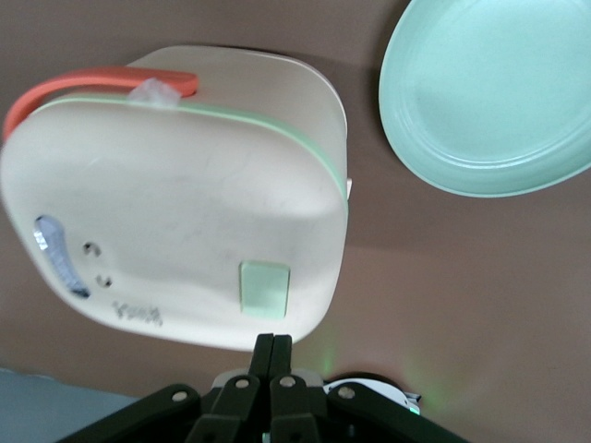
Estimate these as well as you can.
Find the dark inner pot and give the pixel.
Not visible.
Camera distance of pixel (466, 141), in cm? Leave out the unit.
30.8
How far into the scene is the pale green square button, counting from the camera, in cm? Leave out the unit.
19.1
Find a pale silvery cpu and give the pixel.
No pale silvery cpu in this image.
